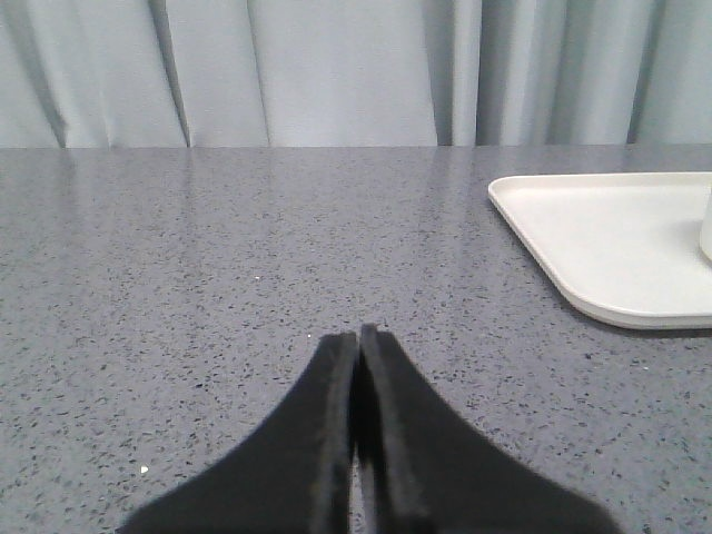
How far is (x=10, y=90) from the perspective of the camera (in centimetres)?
56.9

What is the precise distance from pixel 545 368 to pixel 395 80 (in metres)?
0.406

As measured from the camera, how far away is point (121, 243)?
1.218 feet

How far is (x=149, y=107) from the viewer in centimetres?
57.9

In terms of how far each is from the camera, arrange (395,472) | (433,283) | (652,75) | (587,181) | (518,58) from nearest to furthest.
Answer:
(395,472) → (433,283) → (587,181) → (518,58) → (652,75)

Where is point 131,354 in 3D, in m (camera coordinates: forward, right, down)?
(0.256, -0.105, 0.052)

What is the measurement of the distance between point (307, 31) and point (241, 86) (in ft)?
0.290

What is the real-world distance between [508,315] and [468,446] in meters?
0.221

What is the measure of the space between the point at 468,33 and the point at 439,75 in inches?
1.99

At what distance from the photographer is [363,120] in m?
0.594

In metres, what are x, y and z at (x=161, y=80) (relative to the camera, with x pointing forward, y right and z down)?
(0.569, -0.202, -0.167)

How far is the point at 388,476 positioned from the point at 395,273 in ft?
0.845

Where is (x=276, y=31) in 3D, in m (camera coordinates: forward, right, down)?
(0.552, -0.081, -0.212)

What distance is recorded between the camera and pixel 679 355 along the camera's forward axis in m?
0.252

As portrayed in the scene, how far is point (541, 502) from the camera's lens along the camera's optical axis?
0.198 ft

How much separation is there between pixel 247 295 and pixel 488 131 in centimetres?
40.8

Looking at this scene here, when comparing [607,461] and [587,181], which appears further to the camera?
[587,181]

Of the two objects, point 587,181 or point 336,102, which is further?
point 336,102

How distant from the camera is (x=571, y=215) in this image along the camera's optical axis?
0.407m

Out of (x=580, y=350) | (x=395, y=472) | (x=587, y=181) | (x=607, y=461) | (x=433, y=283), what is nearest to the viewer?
(x=395, y=472)

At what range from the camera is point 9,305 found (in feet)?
0.976

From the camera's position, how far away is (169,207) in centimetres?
43.3
